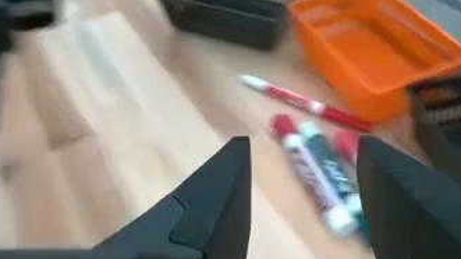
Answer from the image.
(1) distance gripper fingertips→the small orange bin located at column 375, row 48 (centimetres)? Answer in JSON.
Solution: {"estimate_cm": 40.8}
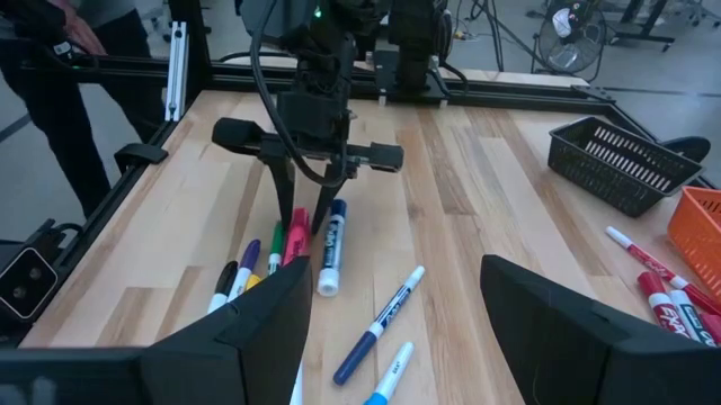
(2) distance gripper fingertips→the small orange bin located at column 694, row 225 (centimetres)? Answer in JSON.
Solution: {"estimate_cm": 44.1}
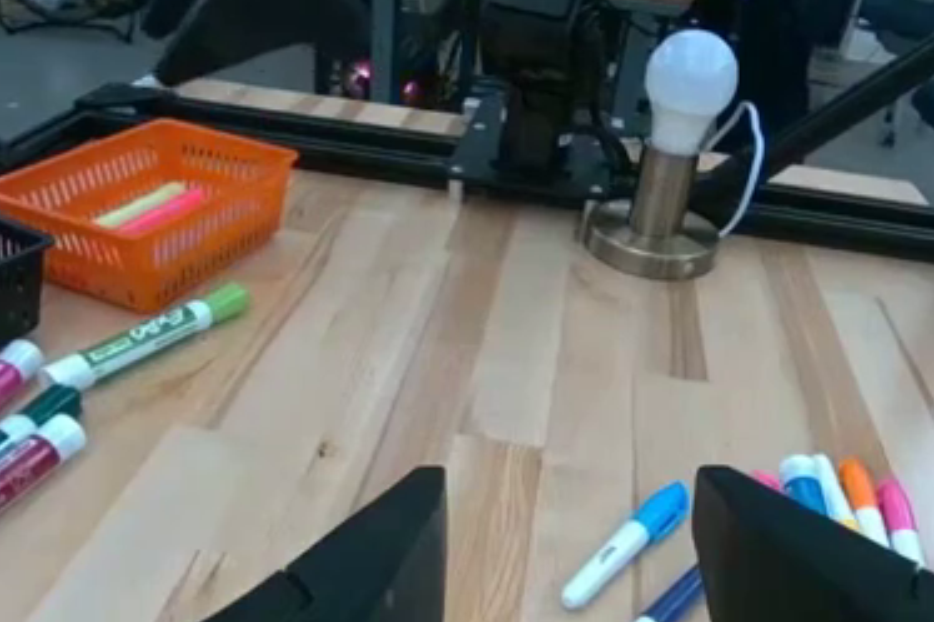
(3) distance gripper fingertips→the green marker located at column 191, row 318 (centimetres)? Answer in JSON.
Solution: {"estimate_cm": 37.4}
